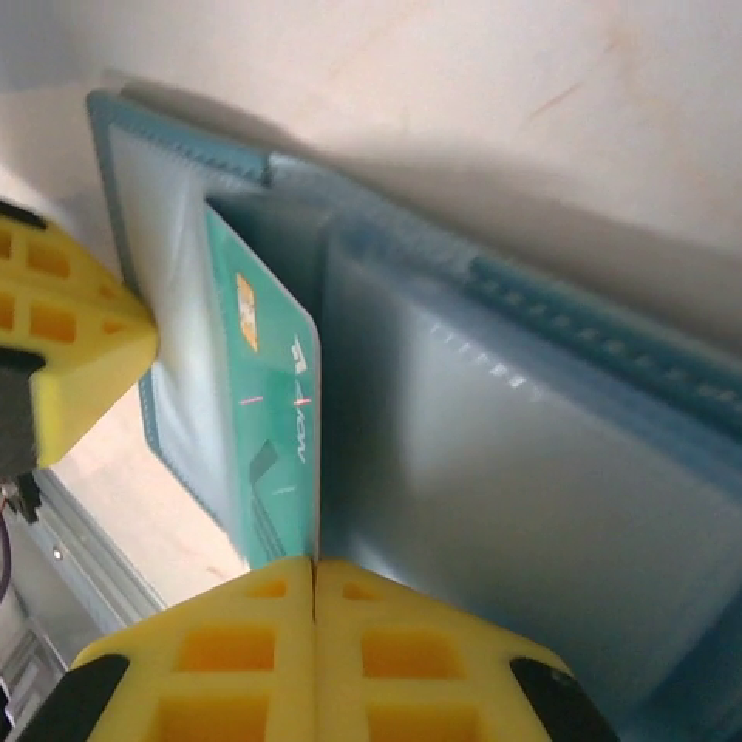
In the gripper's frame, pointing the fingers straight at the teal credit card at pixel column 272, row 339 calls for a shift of 7 millimeters to the left and 34 millimeters up.
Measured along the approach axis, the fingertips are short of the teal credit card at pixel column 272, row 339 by 17 millimeters.
